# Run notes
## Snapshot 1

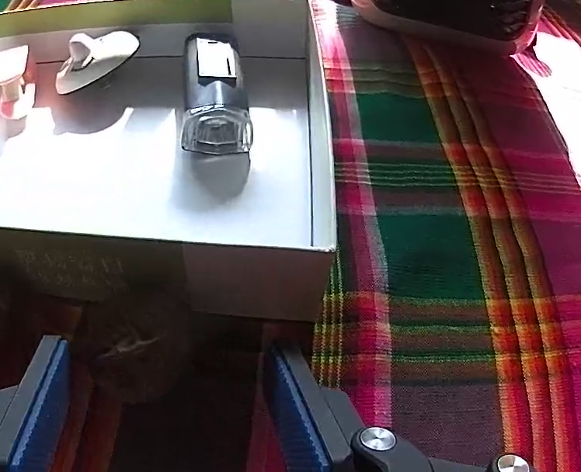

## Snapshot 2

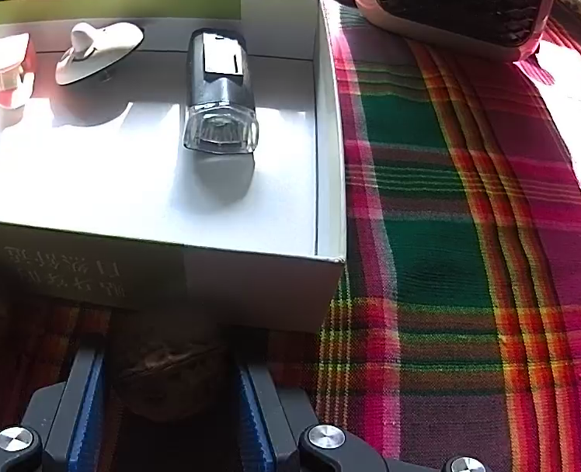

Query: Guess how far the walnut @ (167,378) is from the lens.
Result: 4.0 inches
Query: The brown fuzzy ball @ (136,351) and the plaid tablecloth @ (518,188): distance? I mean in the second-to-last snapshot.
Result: 6.5 inches
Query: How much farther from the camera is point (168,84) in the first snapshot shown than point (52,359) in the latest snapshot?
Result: 3.6 inches
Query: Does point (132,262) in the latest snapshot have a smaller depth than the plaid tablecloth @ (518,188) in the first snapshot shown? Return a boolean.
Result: true
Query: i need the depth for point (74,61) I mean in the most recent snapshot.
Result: 7.2 inches
